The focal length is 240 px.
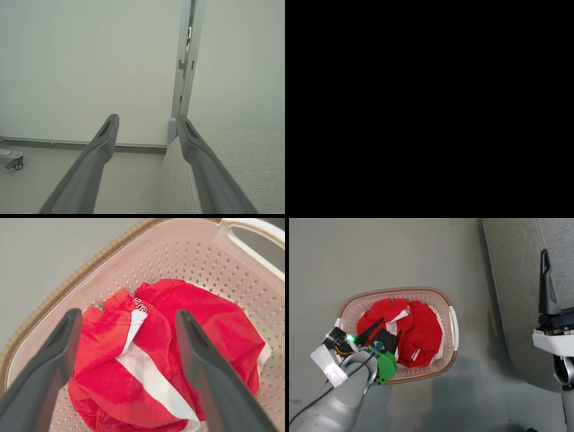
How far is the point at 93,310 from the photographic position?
0.911ft

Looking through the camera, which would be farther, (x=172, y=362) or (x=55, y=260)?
(x=55, y=260)

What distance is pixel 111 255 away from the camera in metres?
0.246

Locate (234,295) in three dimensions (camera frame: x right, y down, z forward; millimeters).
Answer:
(119, -39, 314)

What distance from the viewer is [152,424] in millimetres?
260

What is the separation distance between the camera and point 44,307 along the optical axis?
0.230 metres

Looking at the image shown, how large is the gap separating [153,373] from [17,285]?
0.307 m

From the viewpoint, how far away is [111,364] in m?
0.289

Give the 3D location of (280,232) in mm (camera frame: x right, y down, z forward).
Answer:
(118, -79, 201)

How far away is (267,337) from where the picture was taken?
0.302m

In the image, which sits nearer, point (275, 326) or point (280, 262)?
point (275, 326)

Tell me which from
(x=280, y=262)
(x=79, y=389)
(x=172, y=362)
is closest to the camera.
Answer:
(x=172, y=362)

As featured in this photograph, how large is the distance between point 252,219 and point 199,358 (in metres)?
0.187

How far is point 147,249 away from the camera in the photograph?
0.892ft

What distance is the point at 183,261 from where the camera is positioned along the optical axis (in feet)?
1.015

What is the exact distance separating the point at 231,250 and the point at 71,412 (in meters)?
0.275

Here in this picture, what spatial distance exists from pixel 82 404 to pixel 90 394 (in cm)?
3.2

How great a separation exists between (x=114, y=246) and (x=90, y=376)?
0.157 meters

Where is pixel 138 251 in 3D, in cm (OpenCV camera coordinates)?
(-0.4, -8.6, 26.7)

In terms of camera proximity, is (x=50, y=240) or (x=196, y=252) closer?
(x=196, y=252)

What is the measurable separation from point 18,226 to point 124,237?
321 mm

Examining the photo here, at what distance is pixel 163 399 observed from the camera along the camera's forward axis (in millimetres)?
259

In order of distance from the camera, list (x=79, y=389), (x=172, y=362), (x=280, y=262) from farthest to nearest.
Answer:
1. (x=280, y=262)
2. (x=79, y=389)
3. (x=172, y=362)
